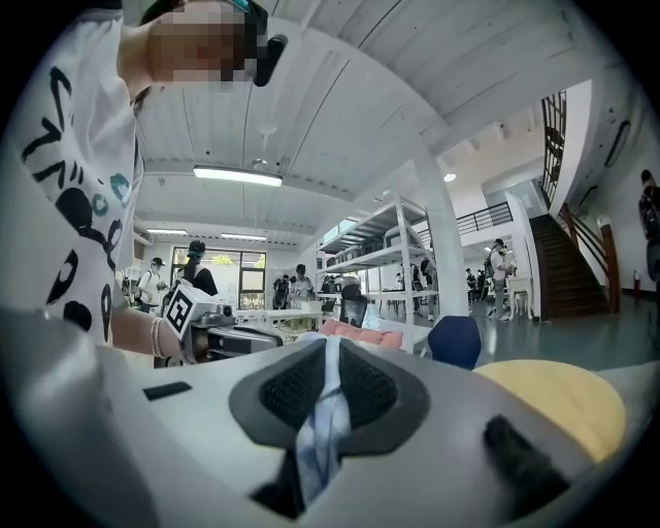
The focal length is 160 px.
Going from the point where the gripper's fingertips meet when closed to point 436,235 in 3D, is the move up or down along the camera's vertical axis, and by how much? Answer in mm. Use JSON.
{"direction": "up", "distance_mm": 334}

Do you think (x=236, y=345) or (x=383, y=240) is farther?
(x=383, y=240)

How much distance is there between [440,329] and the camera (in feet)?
3.550

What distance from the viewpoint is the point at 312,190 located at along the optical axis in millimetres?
2463

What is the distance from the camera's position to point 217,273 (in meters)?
4.692

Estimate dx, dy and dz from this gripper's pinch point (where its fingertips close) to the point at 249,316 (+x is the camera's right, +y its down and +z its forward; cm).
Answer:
(-282.7, 171.2, 465.7)

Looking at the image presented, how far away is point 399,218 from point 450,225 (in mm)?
537

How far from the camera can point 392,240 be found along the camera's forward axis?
1487mm

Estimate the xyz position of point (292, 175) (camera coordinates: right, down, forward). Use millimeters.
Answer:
(-652, -1421, 2276)

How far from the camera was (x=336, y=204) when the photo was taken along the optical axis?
3.197 m

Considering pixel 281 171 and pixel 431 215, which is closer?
pixel 431 215

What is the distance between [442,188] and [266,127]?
1.880 meters

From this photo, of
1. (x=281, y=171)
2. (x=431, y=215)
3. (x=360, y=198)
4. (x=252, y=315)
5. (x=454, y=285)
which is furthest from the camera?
(x=252, y=315)

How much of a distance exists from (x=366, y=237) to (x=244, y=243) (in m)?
4.803

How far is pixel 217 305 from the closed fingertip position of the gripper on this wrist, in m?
0.234

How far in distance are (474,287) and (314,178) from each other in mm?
6581

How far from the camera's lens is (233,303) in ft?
15.238

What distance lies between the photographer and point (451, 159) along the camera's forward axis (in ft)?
14.006

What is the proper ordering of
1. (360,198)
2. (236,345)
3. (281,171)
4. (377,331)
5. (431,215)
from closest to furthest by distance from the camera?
1. (236,345)
2. (377,331)
3. (431,215)
4. (281,171)
5. (360,198)

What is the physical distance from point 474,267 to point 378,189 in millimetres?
6180

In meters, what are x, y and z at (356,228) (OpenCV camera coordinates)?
(0.288, -0.437, 1.876)

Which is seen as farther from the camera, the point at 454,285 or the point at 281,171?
the point at 281,171

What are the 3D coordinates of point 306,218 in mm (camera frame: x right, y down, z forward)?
(-658, -1158, 3818)

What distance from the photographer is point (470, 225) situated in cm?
510.2

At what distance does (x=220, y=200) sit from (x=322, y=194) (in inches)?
83.60

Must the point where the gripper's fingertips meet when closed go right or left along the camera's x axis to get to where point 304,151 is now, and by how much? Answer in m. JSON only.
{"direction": "left", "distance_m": 0.368}

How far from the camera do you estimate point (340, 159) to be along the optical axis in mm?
1984
